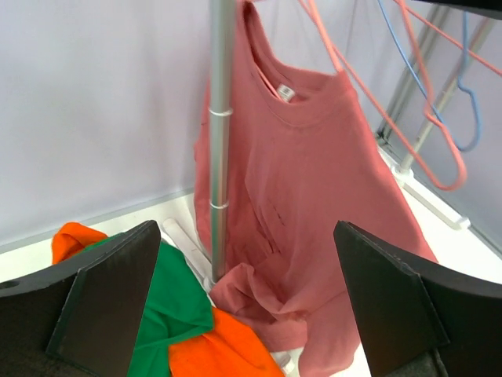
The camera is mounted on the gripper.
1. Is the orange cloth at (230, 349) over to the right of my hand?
No.
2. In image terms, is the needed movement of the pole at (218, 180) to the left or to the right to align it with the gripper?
Right.
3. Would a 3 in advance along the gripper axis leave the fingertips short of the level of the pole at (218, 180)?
Yes.
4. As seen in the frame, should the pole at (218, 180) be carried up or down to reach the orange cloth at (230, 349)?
Down.
